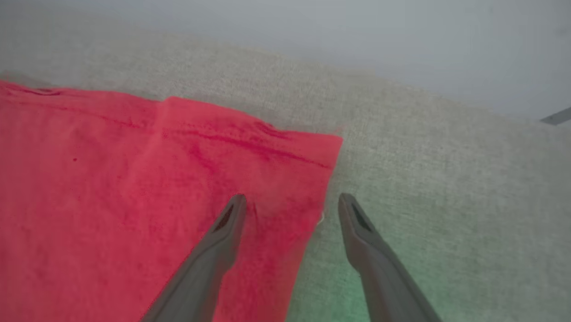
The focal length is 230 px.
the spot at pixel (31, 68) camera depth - 17.0cm.
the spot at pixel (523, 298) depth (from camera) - 11.7cm.
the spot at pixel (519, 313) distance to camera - 11.8cm.
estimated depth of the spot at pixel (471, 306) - 11.4cm.
